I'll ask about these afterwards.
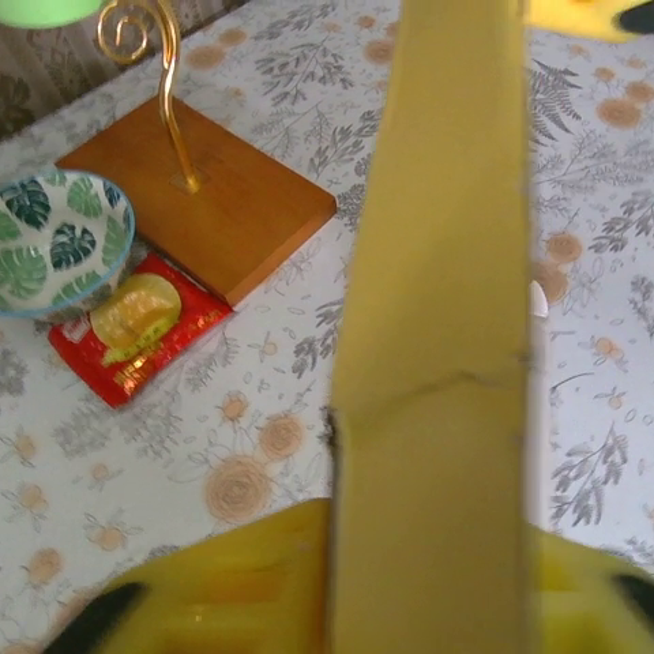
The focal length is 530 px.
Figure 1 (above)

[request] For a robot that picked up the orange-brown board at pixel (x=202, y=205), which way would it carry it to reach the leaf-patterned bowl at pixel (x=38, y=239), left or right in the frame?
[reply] left
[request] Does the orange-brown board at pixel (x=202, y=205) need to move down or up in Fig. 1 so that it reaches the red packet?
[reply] down
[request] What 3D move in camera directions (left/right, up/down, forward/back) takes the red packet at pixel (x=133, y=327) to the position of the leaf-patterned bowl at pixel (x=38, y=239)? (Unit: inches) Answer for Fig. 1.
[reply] left by 3.4, up by 2.6, forward by 1.2
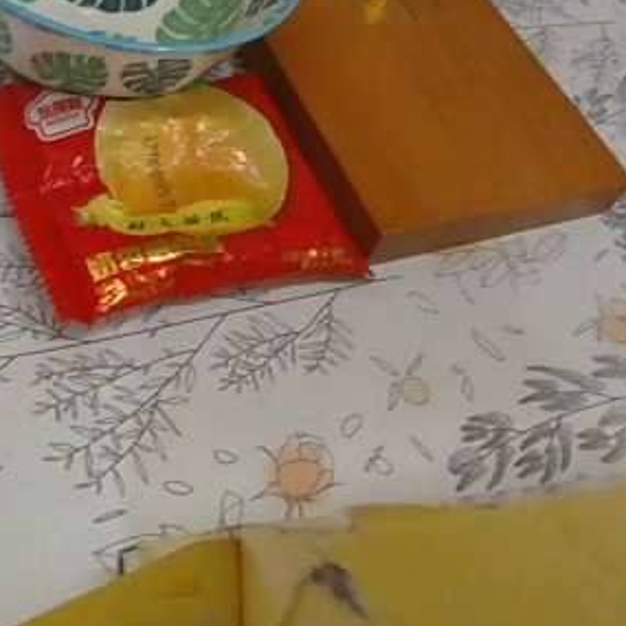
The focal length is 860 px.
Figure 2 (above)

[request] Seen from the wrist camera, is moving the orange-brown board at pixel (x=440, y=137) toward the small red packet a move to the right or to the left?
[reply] left
